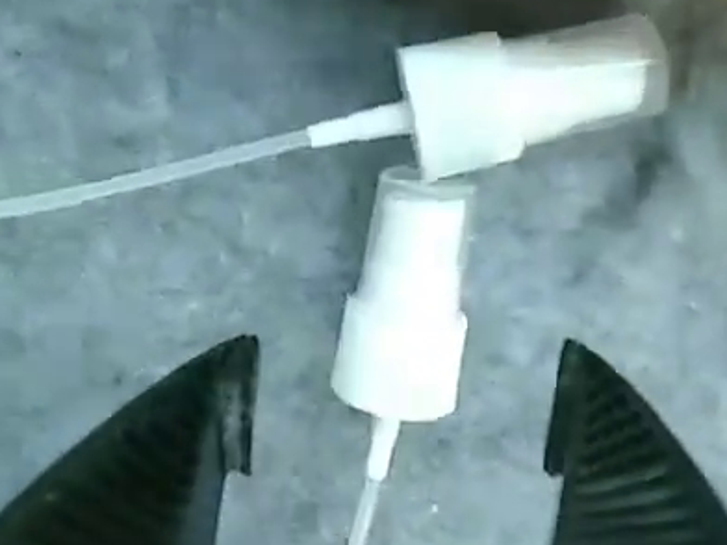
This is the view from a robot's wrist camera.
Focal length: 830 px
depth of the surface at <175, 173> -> 15.6 cm
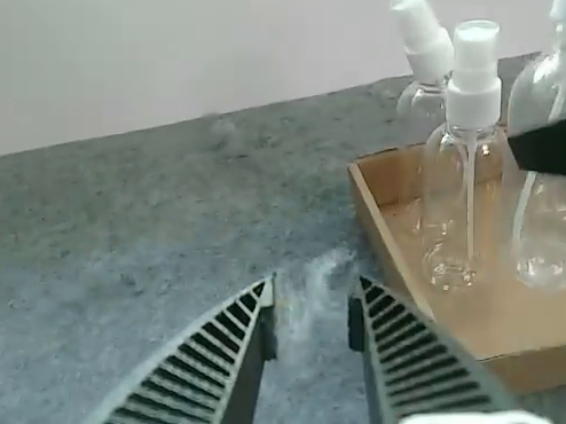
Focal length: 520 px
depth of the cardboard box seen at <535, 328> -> 25.9 cm
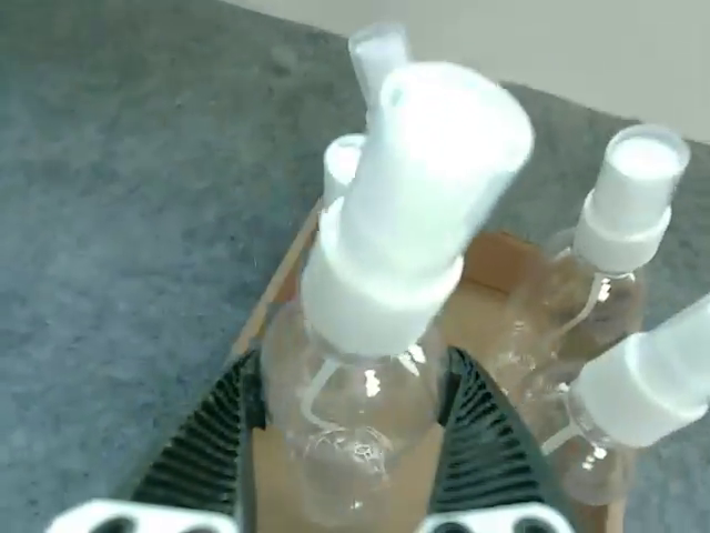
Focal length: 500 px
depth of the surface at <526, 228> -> 29.5 cm
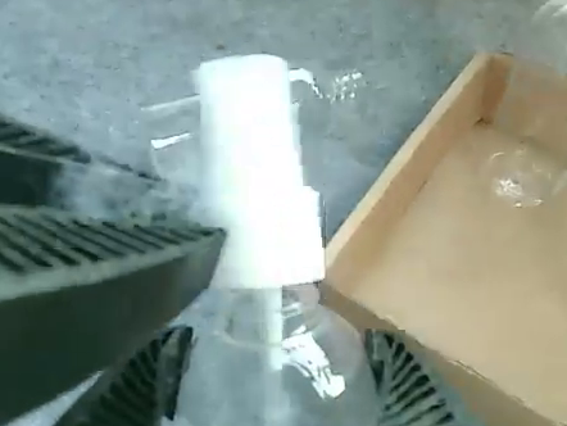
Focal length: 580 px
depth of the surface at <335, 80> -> 33.5 cm
